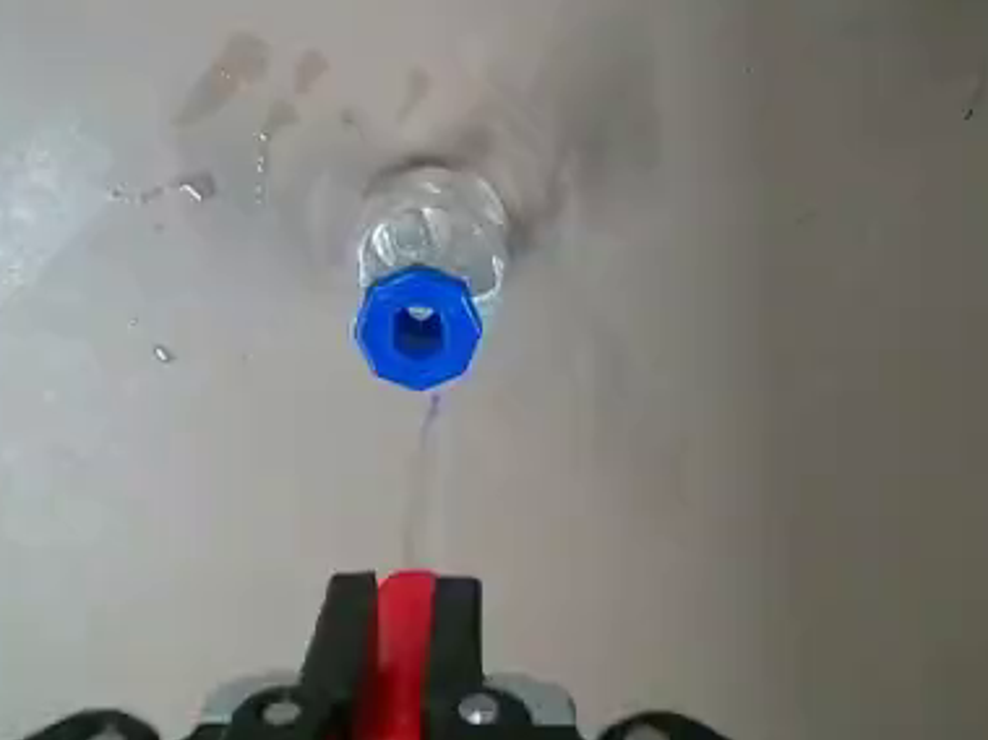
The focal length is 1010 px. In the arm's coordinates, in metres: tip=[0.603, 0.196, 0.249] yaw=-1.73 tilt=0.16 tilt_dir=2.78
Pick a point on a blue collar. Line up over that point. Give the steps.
Blue collar: at (415, 324)
Going straight down, the gripper lands at: (451, 333)
Offset right in the image ≈ -0.011 m
Offset up in the image ≈ 0.000 m
Image right, in the arm's axes = (cos(yaw), sin(yaw)) = (cos(-1.73), sin(-1.73)) = (-0.159, -0.987)
Image up, in the arm's axes = (-sin(yaw), cos(yaw)) = (0.987, -0.159)
Move = offset right * image right + offset up * image up = -0.011 * (-0.159, -0.987) + 0.000 * (0.987, -0.159) = (0.002, 0.011) m
Goal = tip + move = (0.603, 0.196) + (0.002, 0.011) = (0.605, 0.207) m
Length of the move = sqrt(0.002^2 + 0.011^2) = 0.011 m
Already lined up (within 0.02 m)? 0.011 < 0.02, so yes
